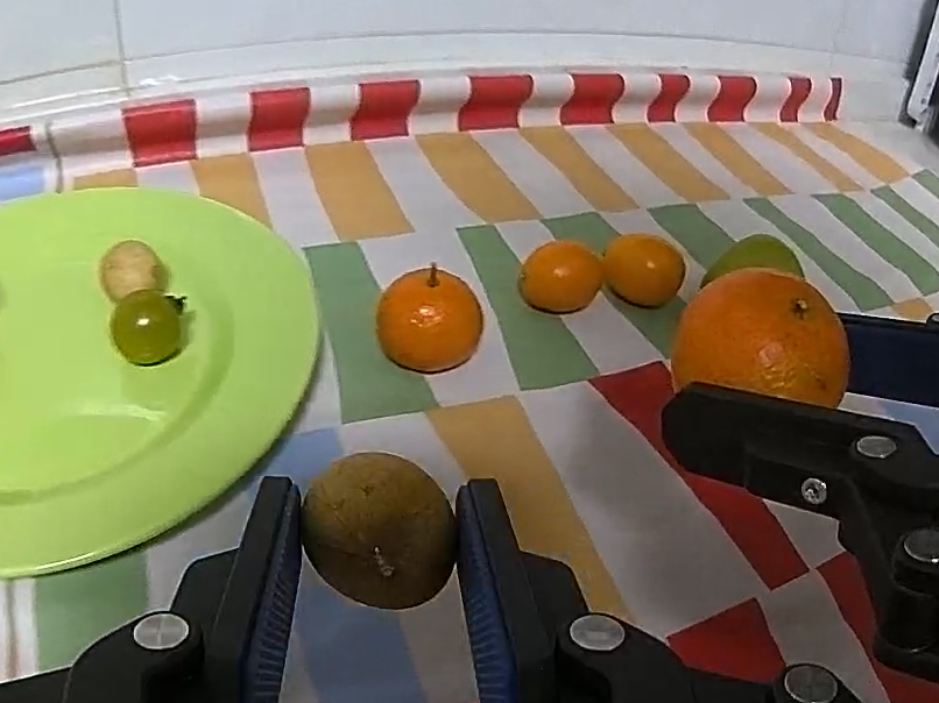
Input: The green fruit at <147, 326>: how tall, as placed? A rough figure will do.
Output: 3 cm
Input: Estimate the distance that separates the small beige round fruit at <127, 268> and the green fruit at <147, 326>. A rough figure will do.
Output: 4 cm
